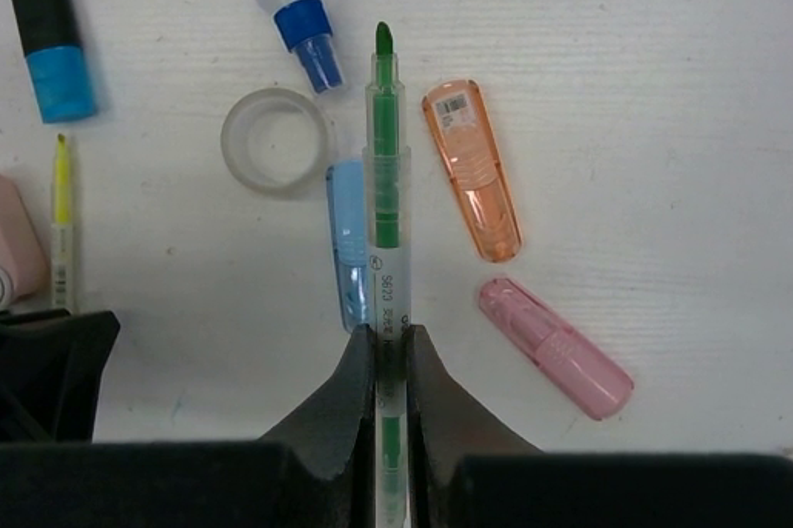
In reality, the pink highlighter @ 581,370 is 24 millimetres wide.
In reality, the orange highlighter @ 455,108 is 24 millimetres wide.
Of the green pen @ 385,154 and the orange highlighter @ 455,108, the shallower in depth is the green pen.
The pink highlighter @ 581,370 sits 283 millimetres from the camera.
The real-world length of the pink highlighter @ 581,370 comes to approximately 85 millimetres.
